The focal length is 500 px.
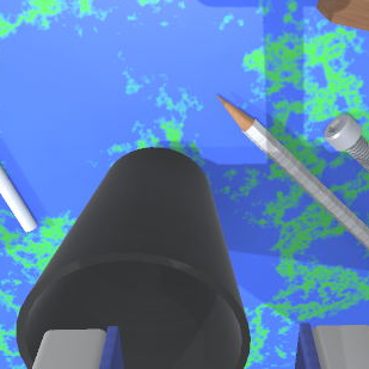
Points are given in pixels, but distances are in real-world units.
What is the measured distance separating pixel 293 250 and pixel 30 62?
163mm

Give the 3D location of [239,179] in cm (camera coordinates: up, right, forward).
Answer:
(0.2, 2.8, 25.1)

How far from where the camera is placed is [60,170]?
25.2cm

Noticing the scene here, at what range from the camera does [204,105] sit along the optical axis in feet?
0.762

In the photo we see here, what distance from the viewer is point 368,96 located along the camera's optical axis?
227mm

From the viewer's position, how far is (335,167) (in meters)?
0.246

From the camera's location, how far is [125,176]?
8.38 inches

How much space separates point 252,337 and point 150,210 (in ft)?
0.530

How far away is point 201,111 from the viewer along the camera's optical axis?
0.234 meters

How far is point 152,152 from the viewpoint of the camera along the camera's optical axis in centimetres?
23.7

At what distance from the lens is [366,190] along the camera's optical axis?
0.827 ft

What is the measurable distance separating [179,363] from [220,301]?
30 mm

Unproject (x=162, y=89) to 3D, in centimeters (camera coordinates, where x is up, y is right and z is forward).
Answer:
(4.4, -1.0, 22.9)

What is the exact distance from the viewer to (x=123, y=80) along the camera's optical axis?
0.228 meters

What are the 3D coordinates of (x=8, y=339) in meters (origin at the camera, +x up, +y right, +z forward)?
(-0.094, -0.106, 0.311)
